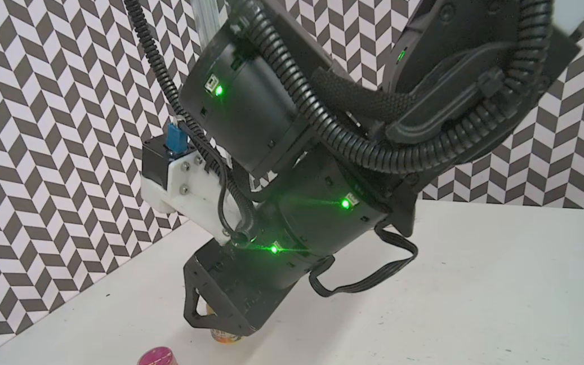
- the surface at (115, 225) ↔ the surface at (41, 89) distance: 20.7 centimetres
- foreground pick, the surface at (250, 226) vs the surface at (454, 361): The surface at (250, 226)
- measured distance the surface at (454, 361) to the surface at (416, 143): 22.6 centimetres
